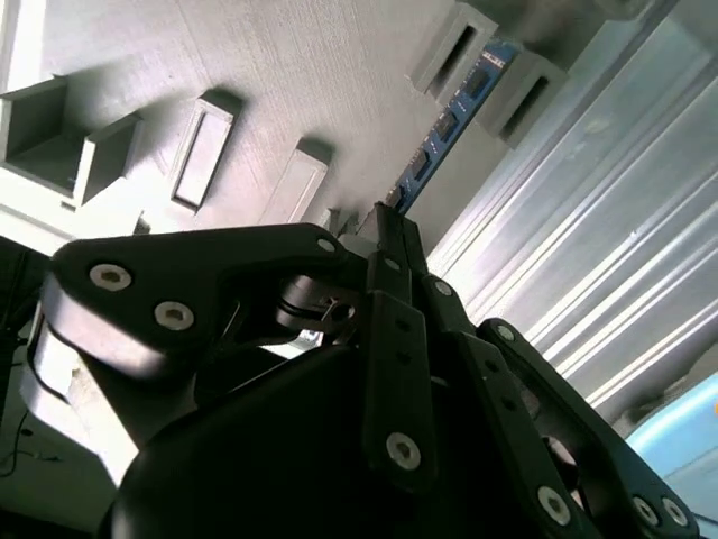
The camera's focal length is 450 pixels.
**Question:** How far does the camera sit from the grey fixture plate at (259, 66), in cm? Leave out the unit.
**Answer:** 19.3

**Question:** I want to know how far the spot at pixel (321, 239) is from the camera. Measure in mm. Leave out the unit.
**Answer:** 117

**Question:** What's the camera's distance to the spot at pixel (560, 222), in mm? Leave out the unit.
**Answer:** 239

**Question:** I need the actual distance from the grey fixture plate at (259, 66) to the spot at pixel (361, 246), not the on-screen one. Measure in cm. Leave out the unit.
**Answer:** 10.9

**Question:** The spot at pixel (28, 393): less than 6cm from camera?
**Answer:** no

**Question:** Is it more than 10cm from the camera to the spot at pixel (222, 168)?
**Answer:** yes

